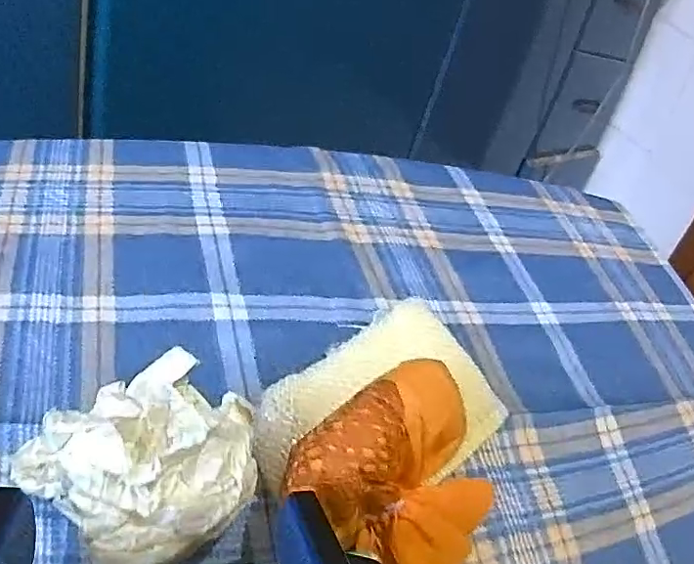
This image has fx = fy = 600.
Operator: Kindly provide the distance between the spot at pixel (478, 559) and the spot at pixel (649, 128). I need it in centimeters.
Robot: about 136.7 cm
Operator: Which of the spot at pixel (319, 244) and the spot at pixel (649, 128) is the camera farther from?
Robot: the spot at pixel (649, 128)
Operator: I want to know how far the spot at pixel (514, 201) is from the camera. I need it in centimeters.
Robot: about 35.2 cm
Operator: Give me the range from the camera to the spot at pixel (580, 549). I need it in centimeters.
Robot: about 18.8 cm
